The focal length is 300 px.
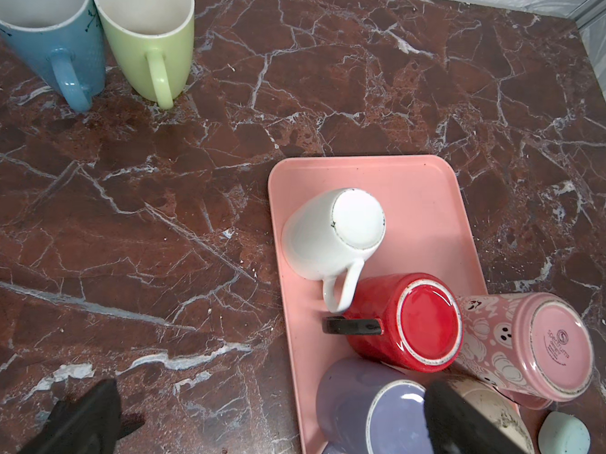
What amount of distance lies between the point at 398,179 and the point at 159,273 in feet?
1.04

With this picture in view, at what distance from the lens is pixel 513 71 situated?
56.3 centimetres

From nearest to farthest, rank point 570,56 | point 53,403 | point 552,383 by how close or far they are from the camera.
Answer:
point 53,403, point 552,383, point 570,56

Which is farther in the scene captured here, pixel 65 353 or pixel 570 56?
pixel 570 56

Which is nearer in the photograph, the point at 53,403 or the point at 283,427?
the point at 53,403

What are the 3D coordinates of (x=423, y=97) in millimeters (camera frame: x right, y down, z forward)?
(179, -184, 479)

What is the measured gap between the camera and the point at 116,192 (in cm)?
30.2

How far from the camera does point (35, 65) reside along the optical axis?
0.24 meters

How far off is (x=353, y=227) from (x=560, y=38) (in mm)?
675

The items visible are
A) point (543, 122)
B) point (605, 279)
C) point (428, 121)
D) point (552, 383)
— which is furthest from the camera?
point (543, 122)

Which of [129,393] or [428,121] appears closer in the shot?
[129,393]

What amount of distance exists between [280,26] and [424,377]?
17.75 inches

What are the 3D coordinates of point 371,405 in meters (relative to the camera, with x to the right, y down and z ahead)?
(0.054, 0.134, 0.252)

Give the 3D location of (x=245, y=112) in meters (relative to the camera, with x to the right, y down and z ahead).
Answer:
(-0.073, -0.133, 0.373)

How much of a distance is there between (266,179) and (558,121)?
53.9 centimetres

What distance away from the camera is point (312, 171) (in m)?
0.38

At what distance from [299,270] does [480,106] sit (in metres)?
0.41

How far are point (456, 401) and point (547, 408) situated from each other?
18.33 inches

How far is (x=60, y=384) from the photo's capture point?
0.824ft

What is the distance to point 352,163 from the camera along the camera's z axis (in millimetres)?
400

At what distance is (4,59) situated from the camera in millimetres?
293

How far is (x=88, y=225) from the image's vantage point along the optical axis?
28.6cm

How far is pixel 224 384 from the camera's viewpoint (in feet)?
0.97
